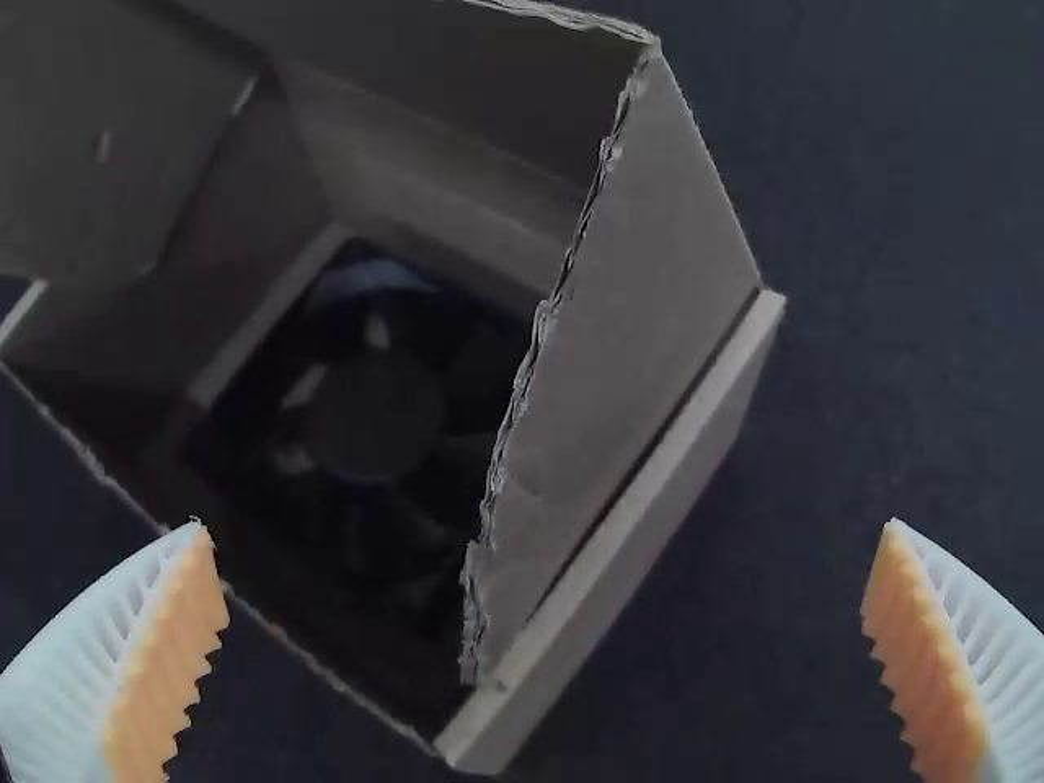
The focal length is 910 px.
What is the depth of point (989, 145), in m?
0.332
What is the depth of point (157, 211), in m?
0.243
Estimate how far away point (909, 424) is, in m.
0.281
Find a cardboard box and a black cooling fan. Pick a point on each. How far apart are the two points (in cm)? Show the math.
Cardboard box: at (201, 224), depth ≈ 26.5 cm
Black cooling fan: at (353, 433), depth ≈ 26.5 cm
Offset in the image plane ≈ 8.5 cm
Depth offset = 26.5 − 26.5 = 0.0 cm
Total distance = √(offset in the image plane² + depth offset²) = √(8.5² + 0.0²) = 8.5 cm
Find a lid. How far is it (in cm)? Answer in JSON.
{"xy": [118, 90], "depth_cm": 20.5}
